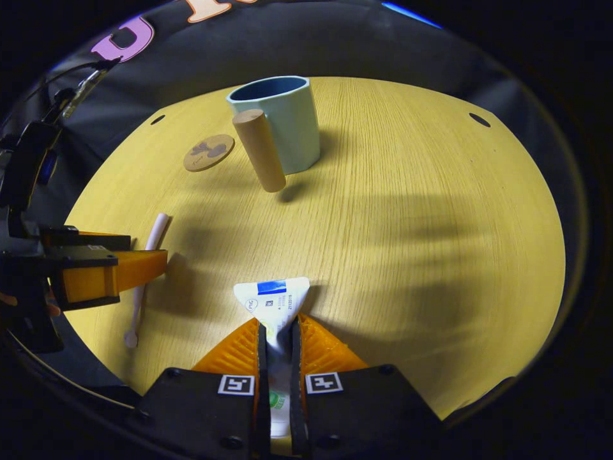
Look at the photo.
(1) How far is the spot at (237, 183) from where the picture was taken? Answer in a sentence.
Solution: I'd estimate 20.5 cm.
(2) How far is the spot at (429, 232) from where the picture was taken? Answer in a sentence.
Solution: I'd estimate 15.2 cm.
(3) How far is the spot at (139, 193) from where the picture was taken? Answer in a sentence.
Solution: I'd estimate 23.4 cm.
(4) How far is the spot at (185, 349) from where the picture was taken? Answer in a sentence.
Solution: I'd estimate 12.8 cm.
